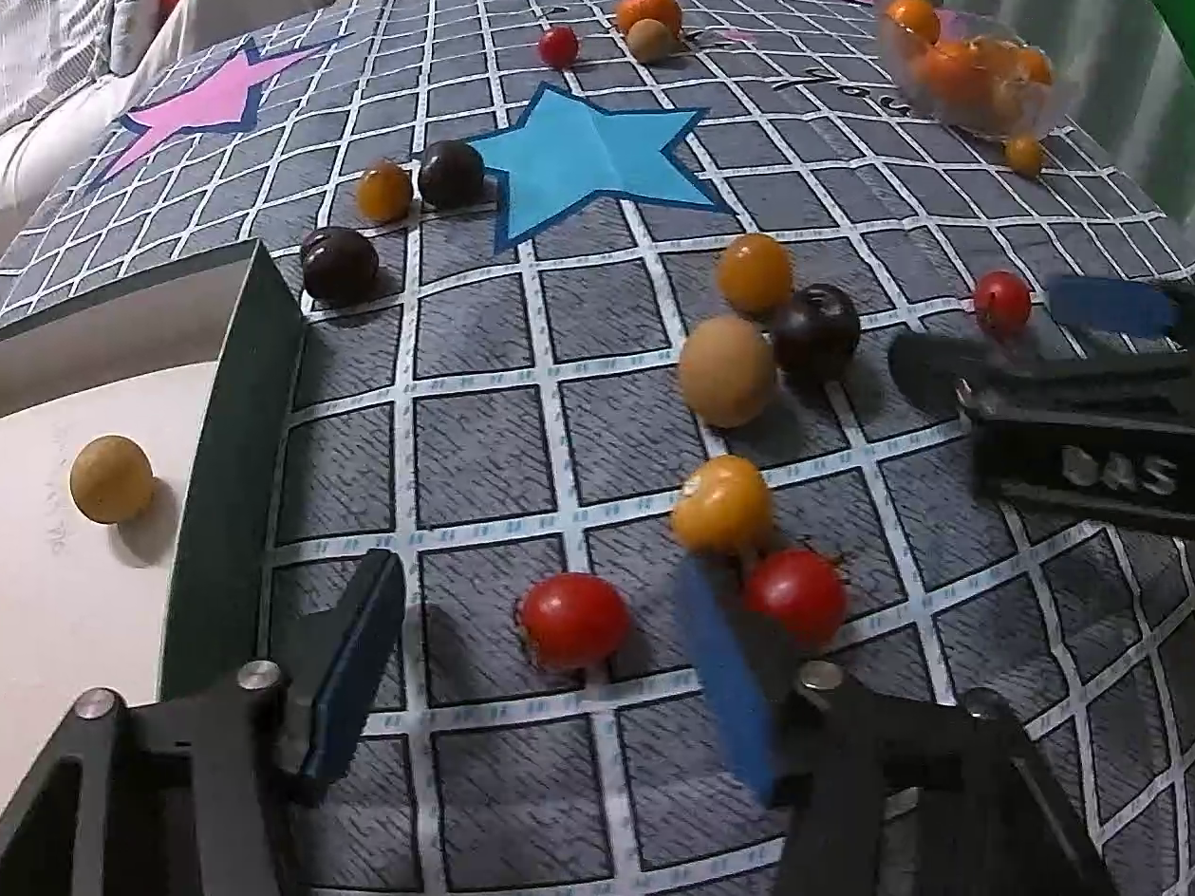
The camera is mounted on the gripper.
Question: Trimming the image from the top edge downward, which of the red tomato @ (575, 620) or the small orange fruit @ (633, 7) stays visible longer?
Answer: The red tomato

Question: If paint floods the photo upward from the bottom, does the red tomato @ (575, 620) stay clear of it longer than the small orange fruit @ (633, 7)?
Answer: No

